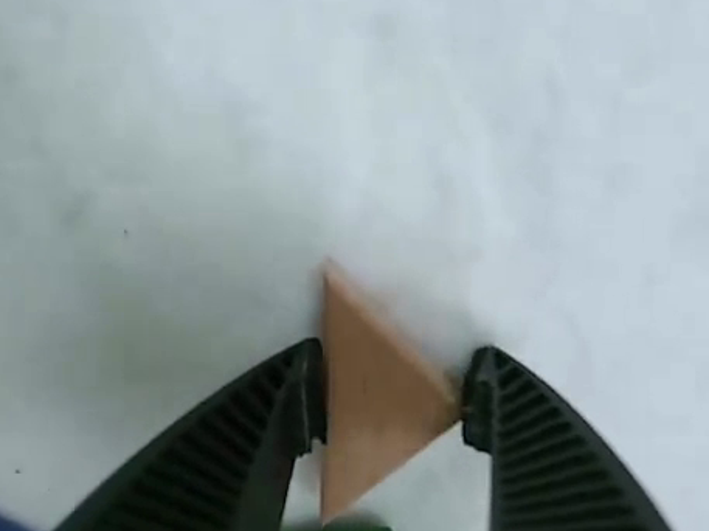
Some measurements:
Input: How far away from the viewer does the tan triangle located at (373, 393) sit?
Output: Maybe 11.9 centimeters.
Input: Please tell me the depth of the point at (500, 33) as seen from the camera.
Output: Around 9.8 centimeters.
Input: how far away is the point at (141, 179) from the camera in this shot
Output: Approximately 11.0 centimeters.
Input: Depth of the point at (480, 3) from the viewer?
Output: Close to 9.7 centimeters.
Input: From this vantage point, how far off is the point at (89, 249)?
Output: Maybe 11.5 centimeters.
